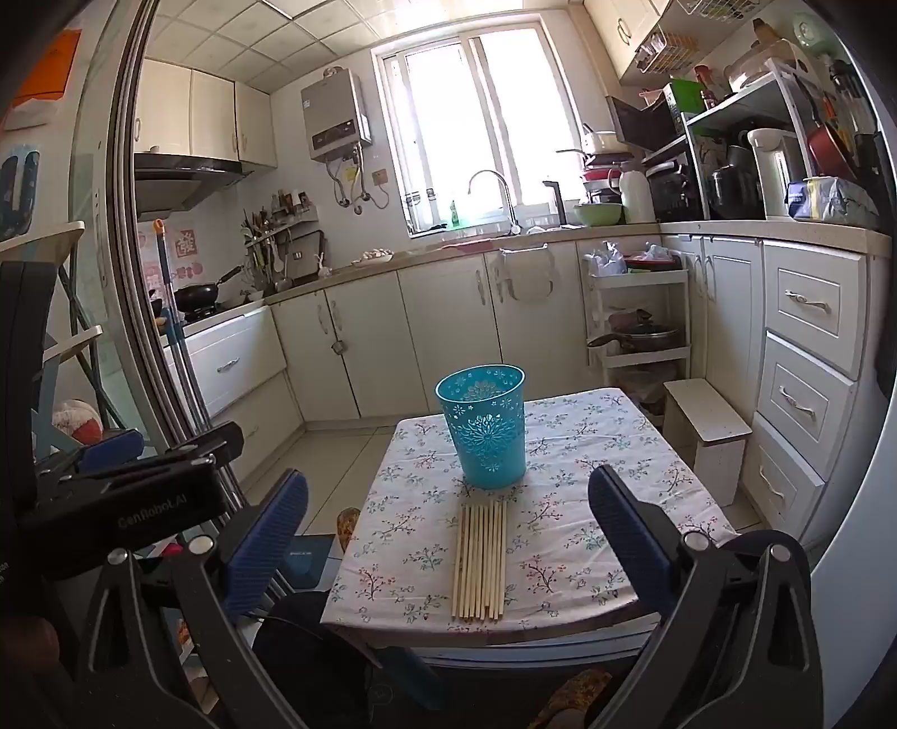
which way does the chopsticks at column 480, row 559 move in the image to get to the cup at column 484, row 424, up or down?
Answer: up
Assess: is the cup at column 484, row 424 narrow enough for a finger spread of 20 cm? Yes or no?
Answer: yes
